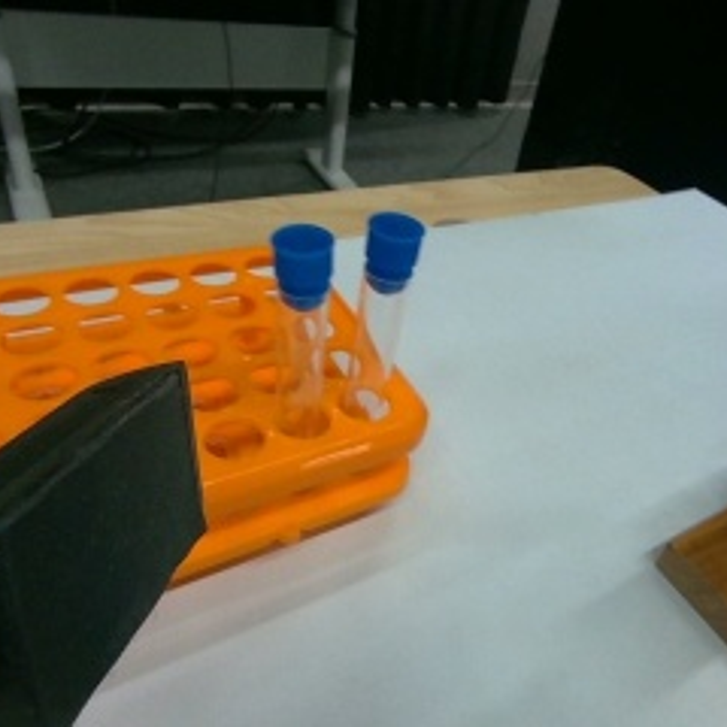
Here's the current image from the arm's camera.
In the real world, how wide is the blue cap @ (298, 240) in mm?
14 millimetres
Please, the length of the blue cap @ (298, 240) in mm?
22 millimetres
